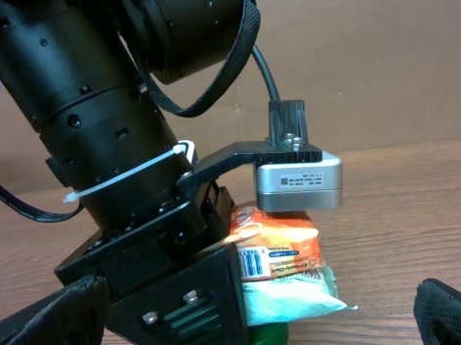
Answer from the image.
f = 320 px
fingertips to the snack bag at <276, 241> along approach axis: 5 cm
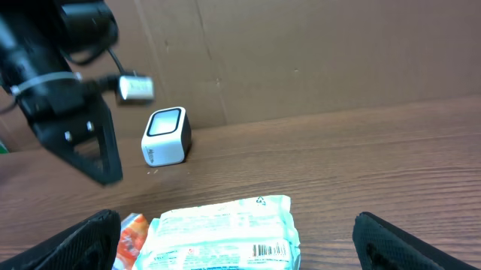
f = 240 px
fingertips to the orange packet along approach axis: 15 cm
